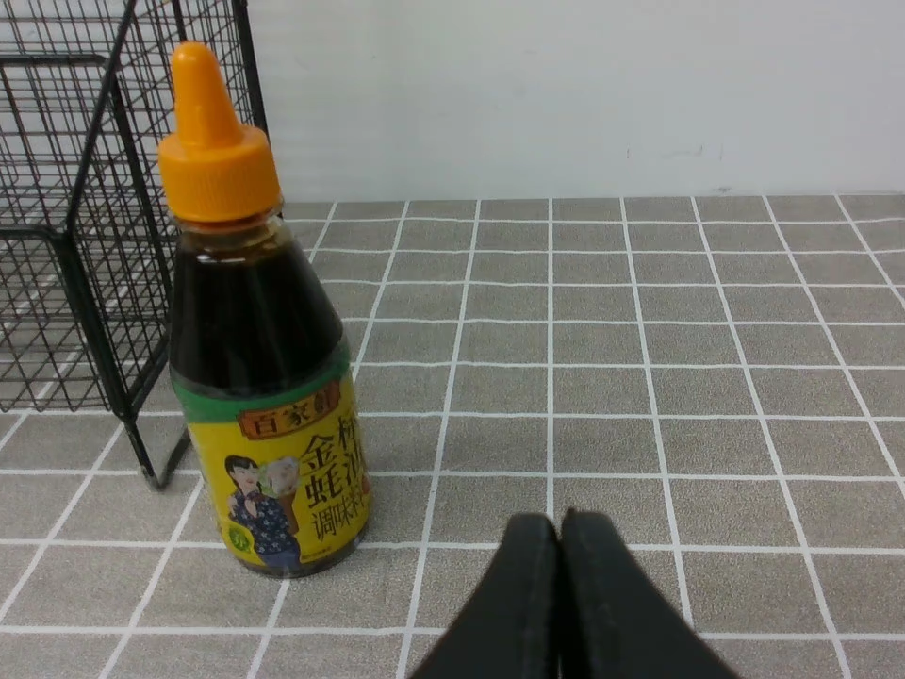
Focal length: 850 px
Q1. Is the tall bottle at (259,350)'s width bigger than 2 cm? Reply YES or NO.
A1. YES.

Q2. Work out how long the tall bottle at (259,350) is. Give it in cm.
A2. 17.9

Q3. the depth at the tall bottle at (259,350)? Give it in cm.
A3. 26.1

